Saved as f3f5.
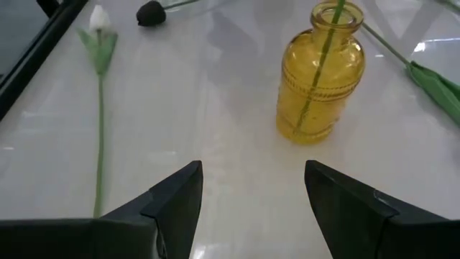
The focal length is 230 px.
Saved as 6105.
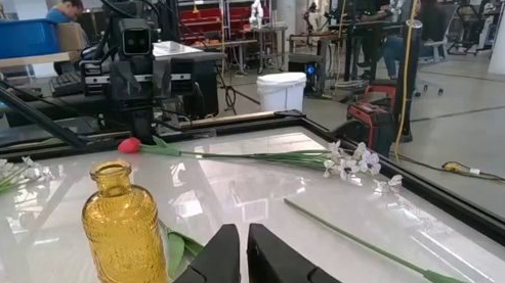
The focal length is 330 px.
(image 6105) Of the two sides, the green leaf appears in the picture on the left.
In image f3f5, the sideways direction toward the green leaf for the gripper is right.
